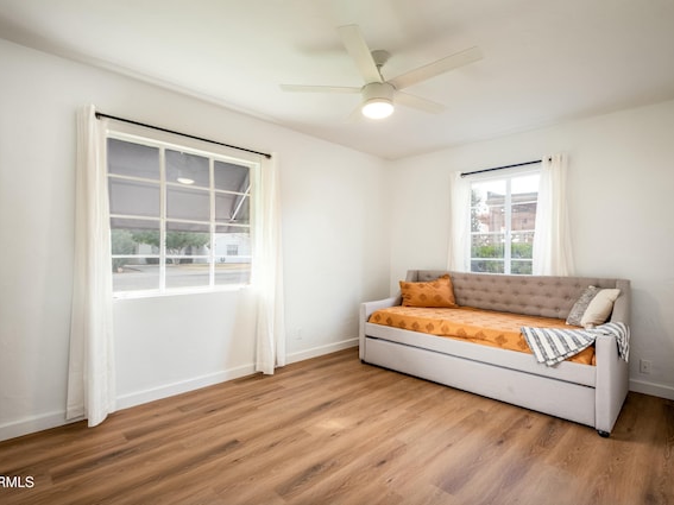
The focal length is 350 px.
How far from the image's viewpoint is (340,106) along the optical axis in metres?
3.19

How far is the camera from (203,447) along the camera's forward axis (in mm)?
2150

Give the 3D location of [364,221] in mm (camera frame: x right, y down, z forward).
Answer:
(364, -414, 4680)

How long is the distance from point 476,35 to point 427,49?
0.30 meters

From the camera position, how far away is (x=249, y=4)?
1892mm

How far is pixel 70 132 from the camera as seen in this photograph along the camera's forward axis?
7.90 ft

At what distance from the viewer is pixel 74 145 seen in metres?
2.42

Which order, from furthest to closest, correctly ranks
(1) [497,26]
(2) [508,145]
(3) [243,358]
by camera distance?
(2) [508,145] > (3) [243,358] > (1) [497,26]

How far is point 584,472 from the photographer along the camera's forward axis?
6.41 ft

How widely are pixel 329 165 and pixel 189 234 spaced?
6.22 feet

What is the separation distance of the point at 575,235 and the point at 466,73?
2.05m

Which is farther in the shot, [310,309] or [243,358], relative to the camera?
[310,309]

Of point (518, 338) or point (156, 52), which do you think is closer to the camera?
point (156, 52)

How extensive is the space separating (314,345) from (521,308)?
2.28m

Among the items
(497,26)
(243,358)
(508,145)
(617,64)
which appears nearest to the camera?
(497,26)

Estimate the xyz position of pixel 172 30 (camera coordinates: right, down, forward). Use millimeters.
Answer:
(-1006, -1360, 2108)

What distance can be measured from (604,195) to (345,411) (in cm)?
313

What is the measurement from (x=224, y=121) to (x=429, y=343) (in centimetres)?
285

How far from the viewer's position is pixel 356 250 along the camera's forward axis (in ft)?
15.0

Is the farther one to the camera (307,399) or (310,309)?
(310,309)

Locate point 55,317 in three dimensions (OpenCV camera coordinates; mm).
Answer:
(-1930, 448, 2341)

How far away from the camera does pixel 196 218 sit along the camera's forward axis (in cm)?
313

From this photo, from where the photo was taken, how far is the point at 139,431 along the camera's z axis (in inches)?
91.0
